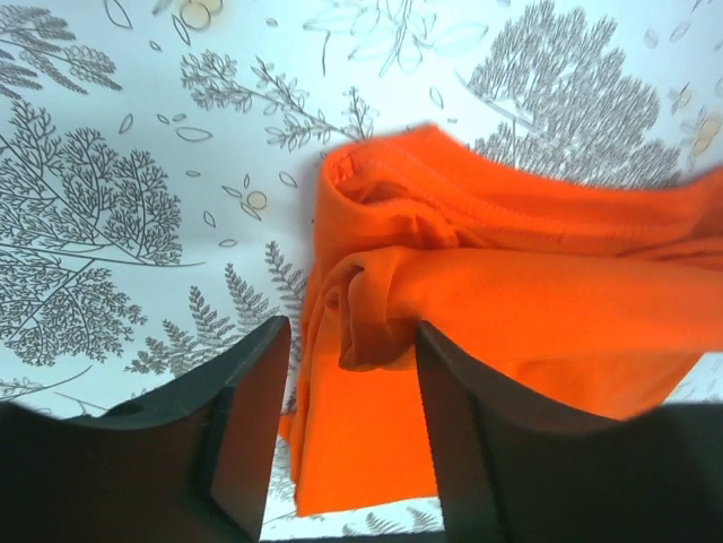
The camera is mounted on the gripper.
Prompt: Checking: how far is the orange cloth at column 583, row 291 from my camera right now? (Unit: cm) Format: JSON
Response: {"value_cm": 16.6}

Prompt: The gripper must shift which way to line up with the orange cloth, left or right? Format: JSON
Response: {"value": "right"}

